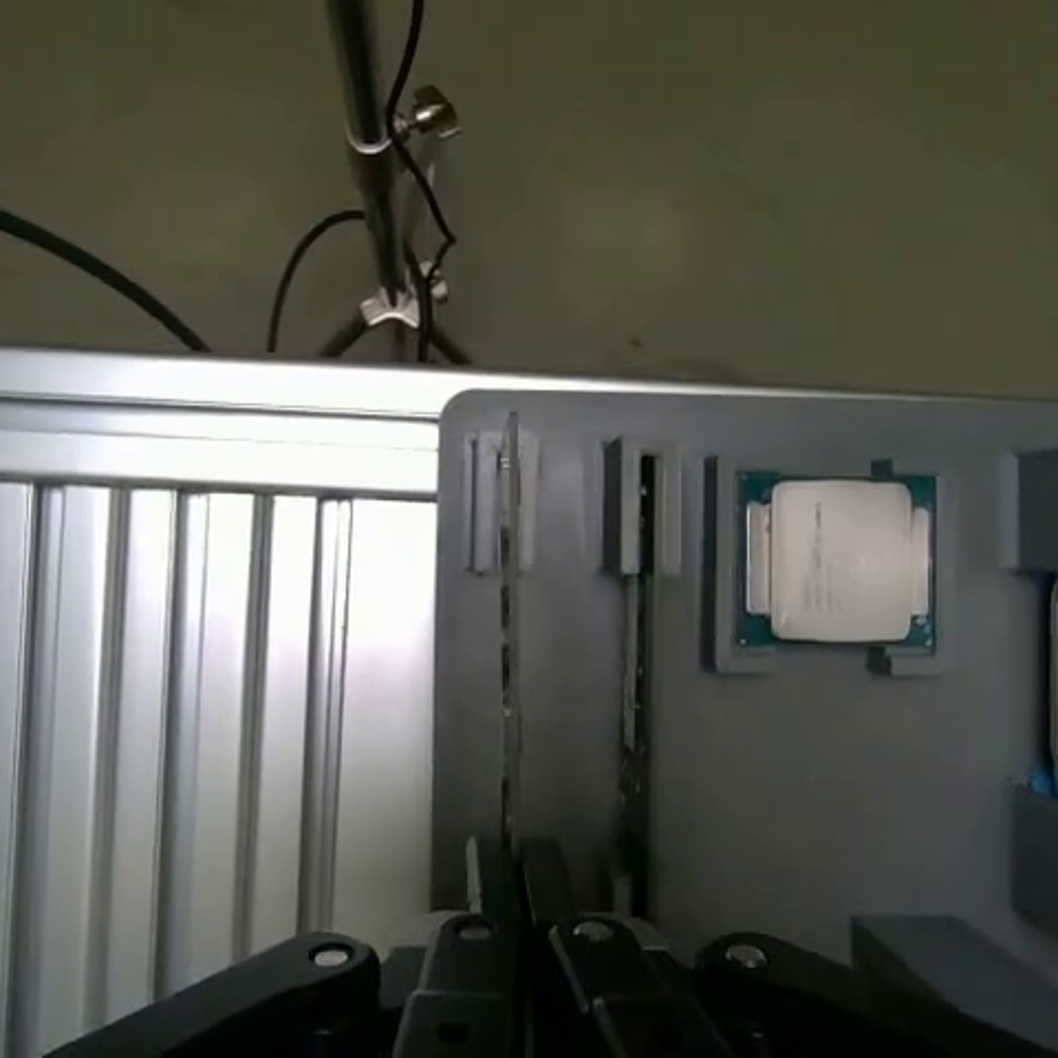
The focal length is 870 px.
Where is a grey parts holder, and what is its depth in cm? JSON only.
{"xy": [823, 792], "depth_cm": 24.0}
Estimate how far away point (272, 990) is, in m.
0.092
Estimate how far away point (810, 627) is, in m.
0.227
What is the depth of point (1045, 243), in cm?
113.0
